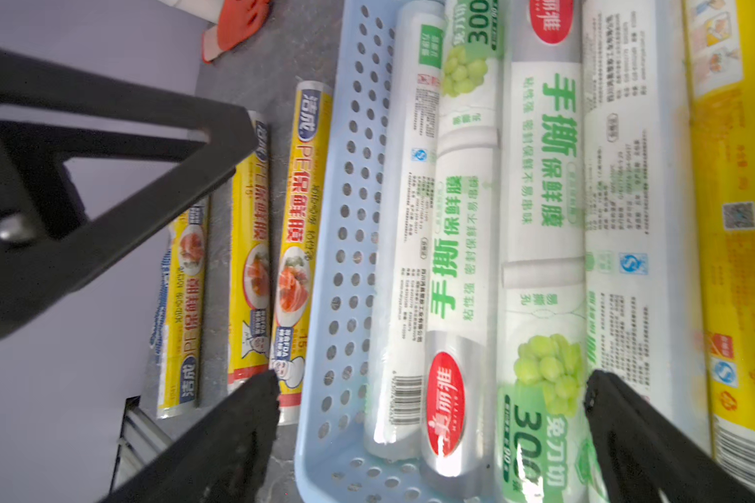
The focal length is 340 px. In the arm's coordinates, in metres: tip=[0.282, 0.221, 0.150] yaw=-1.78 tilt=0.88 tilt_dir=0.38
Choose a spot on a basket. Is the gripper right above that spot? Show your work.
Basket: at (353, 172)
Spot straight below the gripper: (530, 350)
Offset right in the picture ≈ -0.118 m
Offset up in the picture ≈ 0.105 m
Picture right, in the arm's axes = (cos(yaw), sin(yaw)) = (cos(-1.78), sin(-1.78)) = (-0.208, -0.978)
Picture up, in the arm's axes = (-sin(yaw), cos(yaw)) = (0.978, -0.208)
Move = offset right × picture right + offset up × picture up = -0.118 × (-0.208, -0.978) + 0.105 × (0.978, -0.208) = (0.127, 0.094) m
Goal = tip + move = (0.282, 0.221) + (0.127, 0.094) = (0.409, 0.315) m
Length of the move = √(0.127² + 0.094²) = 0.158 m
Lined up (within 0.02 m)? 0.158 ≥ 0.02, so no
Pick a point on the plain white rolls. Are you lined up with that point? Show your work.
Plain white rolls: at (631, 121)
Spot straight below the gripper: (530, 350)
Offset right in the picture ≈ 0.055 m
Offset up in the picture ≈ 0.101 m
Picture right, in the arm's axes = (cos(yaw), sin(yaw)) = (cos(-1.78), sin(-1.78)) = (-0.208, -0.978)
Picture up, in the arm's axes = (-sin(yaw), cos(yaw)) = (0.978, -0.208)
Move = offset right × picture right + offset up × picture up = 0.055 × (-0.208, -0.978) + 0.101 × (0.978, -0.208) = (0.087, -0.075) m
Goal = tip + move = (0.282, 0.221) + (0.087, -0.075) = (0.369, 0.146) m
Length of the move = √(0.087² + (-0.075)²) = 0.115 m
Lined up (within 0.02 m)? 0.115 ≥ 0.02, so no
